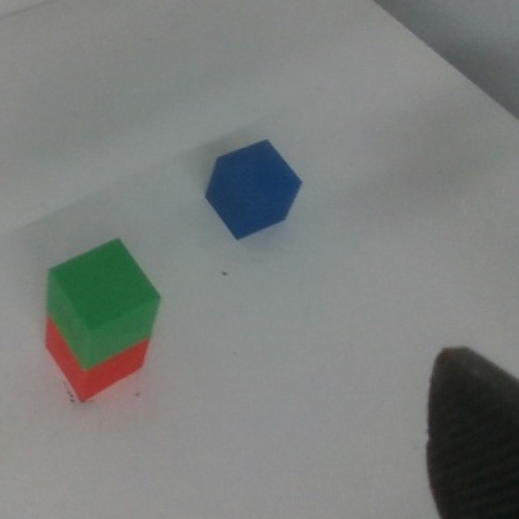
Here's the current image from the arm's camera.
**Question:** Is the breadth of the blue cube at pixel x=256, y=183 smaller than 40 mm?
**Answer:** No

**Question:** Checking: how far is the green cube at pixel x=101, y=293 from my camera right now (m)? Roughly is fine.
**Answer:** 0.45 m

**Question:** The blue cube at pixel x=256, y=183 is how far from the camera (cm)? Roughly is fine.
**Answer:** 58 cm

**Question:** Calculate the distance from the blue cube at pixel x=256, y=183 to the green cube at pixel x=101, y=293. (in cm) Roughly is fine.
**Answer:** 18 cm

